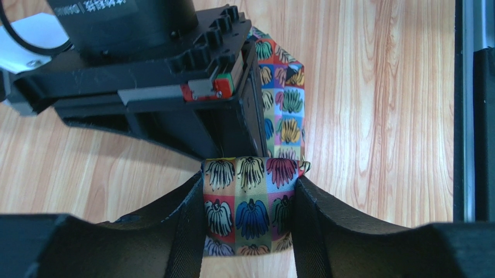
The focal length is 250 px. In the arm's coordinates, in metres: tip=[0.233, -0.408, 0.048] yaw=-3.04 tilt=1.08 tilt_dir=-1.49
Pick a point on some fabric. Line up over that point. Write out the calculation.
Fabric: pixel (248, 185)
Where the gripper would land: (249, 173)
Error right in the picture ≈ -0.002 m
Error up in the picture ≈ -0.008 m
Picture right, in the arm's axes = (cos(yaw), sin(yaw)) = (cos(-3.04), sin(-3.04)) = (-0.995, -0.101)
Picture up, in the arm's axes = (-sin(yaw), cos(yaw)) = (0.101, -0.995)
Move = error right * picture right + error up * picture up = -0.002 * (-0.995, -0.101) + (-0.008) * (0.101, -0.995) = (0.001, 0.008) m
Goal = tip + move = (0.233, -0.408) + (0.001, 0.008) = (0.234, -0.400) m
Distance to move = sqrt(0.001^2 + 0.008^2) = 0.008 m
Already lined up (within 0.02 m)? 0.008 < 0.02, so yes
